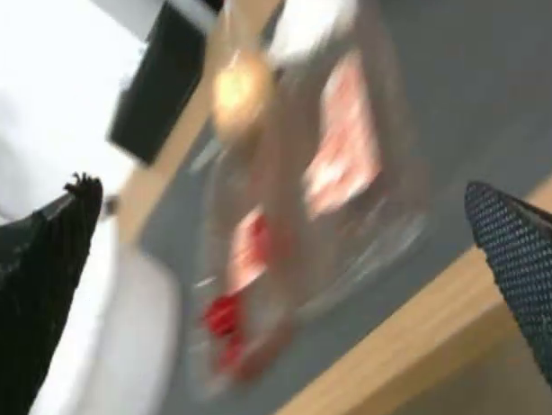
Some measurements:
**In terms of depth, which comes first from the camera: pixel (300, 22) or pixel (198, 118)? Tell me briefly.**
Pixel (300, 22) is the nearer one.

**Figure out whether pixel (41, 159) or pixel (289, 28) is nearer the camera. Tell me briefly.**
It's pixel (289, 28).

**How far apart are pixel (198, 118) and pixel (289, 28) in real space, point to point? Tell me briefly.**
Close to 27.2 cm.

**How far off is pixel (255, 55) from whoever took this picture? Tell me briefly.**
Approximately 48.2 cm.

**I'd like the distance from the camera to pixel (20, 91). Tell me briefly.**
Around 88.2 cm.

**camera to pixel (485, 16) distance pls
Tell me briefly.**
Estimated at 27.6 cm.

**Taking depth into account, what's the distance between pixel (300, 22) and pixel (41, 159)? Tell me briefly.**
I get 76.8 cm.

